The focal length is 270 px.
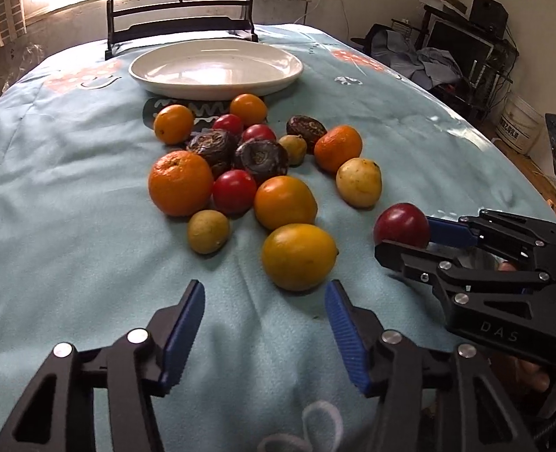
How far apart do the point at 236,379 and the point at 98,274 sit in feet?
0.345

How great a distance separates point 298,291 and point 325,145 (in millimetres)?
124

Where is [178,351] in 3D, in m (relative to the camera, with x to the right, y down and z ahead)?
(-0.032, 0.042, 0.078)

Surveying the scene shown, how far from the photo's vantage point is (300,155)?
224 millimetres

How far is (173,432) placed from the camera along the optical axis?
86mm

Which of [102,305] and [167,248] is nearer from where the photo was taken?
[102,305]

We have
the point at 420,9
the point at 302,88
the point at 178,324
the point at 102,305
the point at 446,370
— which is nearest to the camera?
the point at 446,370

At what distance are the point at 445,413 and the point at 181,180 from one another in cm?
17.3

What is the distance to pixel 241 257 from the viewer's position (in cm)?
16.0

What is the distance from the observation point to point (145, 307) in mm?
131

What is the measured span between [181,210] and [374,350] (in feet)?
0.459

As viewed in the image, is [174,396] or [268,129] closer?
[174,396]

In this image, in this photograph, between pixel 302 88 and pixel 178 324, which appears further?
pixel 302 88

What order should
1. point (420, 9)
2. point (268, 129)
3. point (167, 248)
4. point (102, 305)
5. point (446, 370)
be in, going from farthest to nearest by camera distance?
point (420, 9) > point (268, 129) > point (167, 248) > point (102, 305) > point (446, 370)

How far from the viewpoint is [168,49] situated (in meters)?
0.364

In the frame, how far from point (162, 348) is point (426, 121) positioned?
0.415 metres

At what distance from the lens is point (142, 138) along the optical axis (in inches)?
9.05

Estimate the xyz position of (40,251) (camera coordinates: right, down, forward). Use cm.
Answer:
(-17.0, 2.1, 13.7)

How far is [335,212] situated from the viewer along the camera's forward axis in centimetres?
19.9

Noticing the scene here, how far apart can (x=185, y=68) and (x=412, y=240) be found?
1.303 feet

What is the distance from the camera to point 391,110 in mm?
344

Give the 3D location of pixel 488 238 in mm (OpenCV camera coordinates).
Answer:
(148, 10, 146)

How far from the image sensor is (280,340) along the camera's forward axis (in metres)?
0.125
